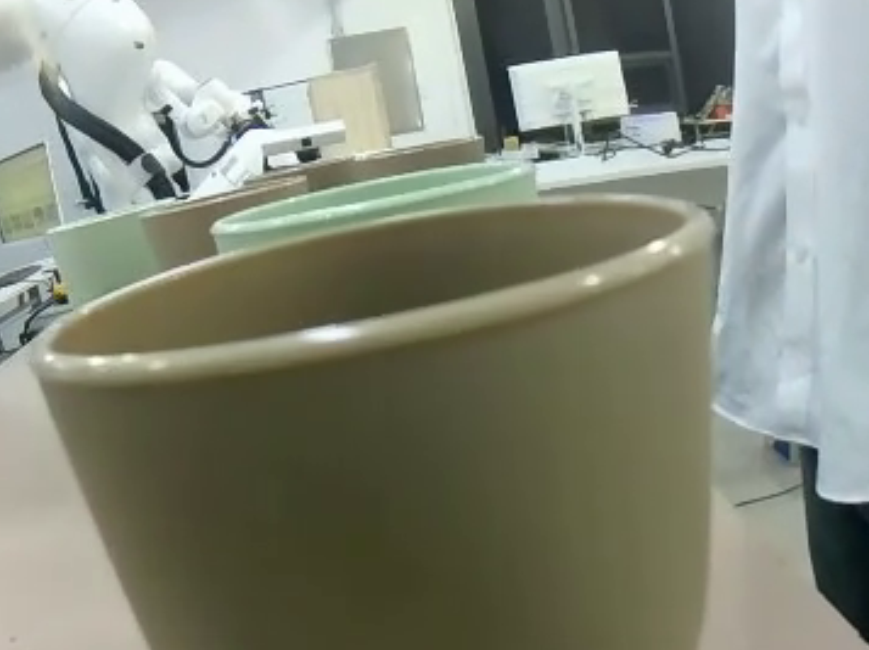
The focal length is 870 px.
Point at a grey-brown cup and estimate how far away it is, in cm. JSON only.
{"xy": [393, 461], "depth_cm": 6.2}
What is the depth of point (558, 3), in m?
5.671
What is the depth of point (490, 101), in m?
5.938
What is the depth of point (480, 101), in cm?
593.2
